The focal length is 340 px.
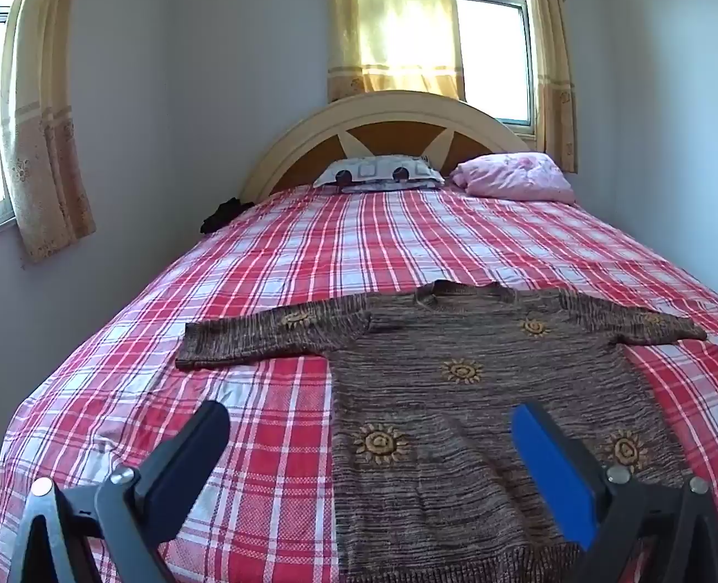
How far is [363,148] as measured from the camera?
1823 mm

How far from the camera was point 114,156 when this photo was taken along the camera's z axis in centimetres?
130.4

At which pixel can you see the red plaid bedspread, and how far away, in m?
[279, 262], 0.831 m

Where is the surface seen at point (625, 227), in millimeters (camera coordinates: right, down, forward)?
(1868, -475, 1811)

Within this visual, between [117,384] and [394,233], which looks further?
[394,233]

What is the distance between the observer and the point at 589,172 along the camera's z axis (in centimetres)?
180.1

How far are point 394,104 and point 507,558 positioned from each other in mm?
1975

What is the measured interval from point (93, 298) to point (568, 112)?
2.760 metres

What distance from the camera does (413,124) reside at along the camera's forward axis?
1.743 m

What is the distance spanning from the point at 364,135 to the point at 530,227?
3.863 feet

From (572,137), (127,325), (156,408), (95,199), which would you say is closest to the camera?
(156,408)

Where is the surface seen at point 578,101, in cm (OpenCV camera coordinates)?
(140.9, -126.0, 159.5)

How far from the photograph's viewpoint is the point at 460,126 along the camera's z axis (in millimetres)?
1721

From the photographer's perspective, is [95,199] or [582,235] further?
[95,199]

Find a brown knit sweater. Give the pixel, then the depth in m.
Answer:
[467,400], 0.363 m

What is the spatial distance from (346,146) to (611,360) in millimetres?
1777

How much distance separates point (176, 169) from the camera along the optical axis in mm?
1924

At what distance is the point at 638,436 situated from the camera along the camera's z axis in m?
0.252

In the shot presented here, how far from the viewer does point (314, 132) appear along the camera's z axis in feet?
5.891

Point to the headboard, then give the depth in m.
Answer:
[379, 113], 1.724 m
